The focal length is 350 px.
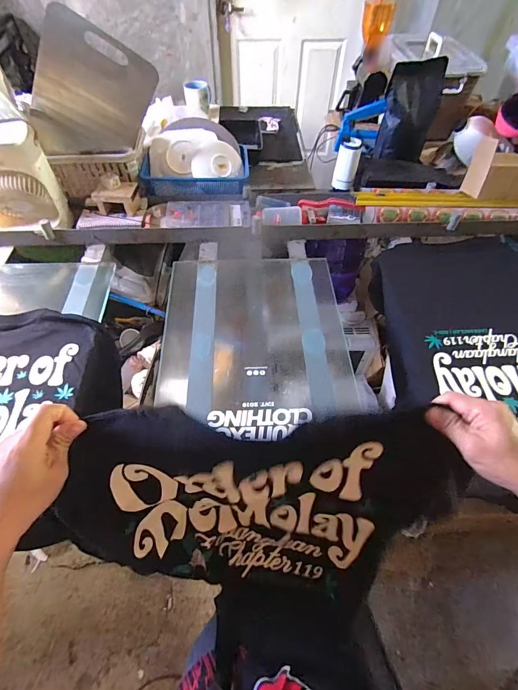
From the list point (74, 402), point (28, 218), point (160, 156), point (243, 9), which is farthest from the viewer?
point (243, 9)

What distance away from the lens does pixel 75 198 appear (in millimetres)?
1043

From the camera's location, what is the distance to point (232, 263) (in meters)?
1.05

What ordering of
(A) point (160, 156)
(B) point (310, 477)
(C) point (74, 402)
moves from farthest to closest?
1. (A) point (160, 156)
2. (C) point (74, 402)
3. (B) point (310, 477)

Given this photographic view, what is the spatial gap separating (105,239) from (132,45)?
1818 mm

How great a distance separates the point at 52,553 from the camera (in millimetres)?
1324

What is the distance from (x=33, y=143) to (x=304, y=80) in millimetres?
1849

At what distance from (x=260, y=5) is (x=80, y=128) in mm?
1660

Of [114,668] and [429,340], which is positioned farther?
[114,668]

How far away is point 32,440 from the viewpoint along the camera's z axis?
0.33 meters

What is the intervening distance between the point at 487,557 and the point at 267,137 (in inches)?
67.47

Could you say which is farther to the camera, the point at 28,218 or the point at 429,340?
the point at 28,218

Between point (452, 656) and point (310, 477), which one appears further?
point (452, 656)

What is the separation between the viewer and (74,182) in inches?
39.26

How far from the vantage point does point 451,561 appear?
1.26 metres

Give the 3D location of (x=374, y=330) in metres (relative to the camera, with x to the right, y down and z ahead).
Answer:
(0.444, -0.054, 1.338)

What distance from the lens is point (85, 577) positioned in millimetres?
1290

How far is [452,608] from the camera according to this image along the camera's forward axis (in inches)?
48.50

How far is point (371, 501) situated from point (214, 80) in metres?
2.42

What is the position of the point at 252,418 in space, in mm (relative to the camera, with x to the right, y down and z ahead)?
(-13, 142, 669)

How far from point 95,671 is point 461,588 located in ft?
4.18

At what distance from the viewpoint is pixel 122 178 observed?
991 mm

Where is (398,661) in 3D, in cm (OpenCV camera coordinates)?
(47.8, 108.2, 119.1)
